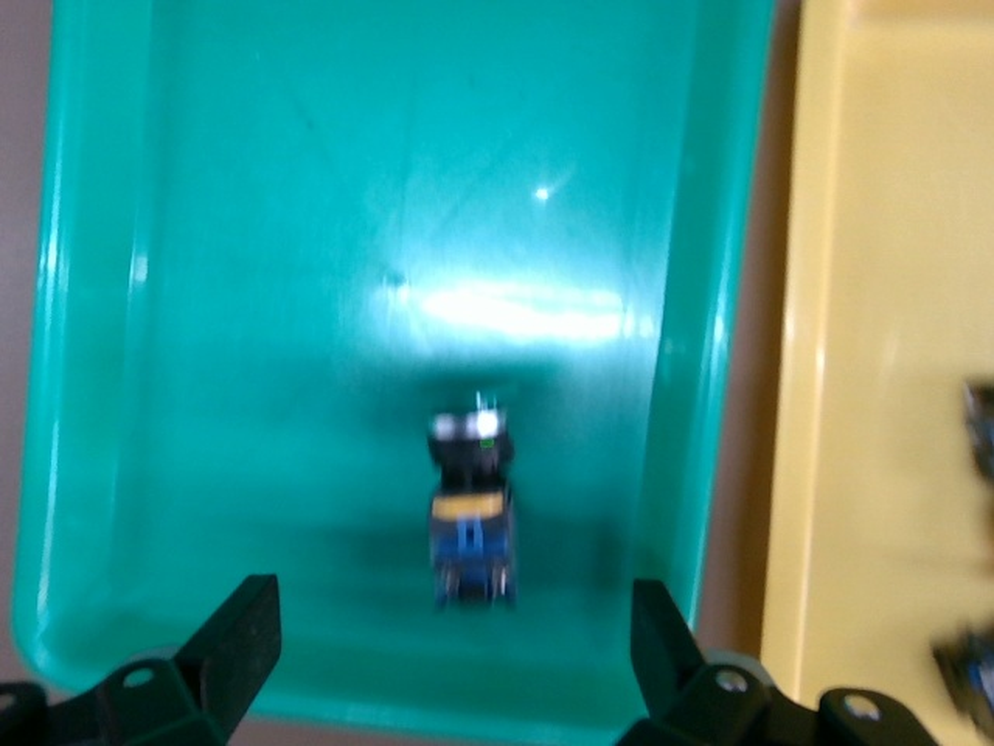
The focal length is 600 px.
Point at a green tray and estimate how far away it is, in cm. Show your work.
Position in the image: (336, 218)
Edge pixels: (34, 330), (723, 377)
Size in pixels = sqrt((723 - 34)**2 + (377 - 330)**2) = 691 px
Physical size ~ 24.9 cm
Distance from the camera = focal length * physical size / size in pixels = 600 * 24.9 / 691 = 21.6 cm
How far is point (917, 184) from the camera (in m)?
0.231
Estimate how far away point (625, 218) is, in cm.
23.5
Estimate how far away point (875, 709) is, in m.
0.094
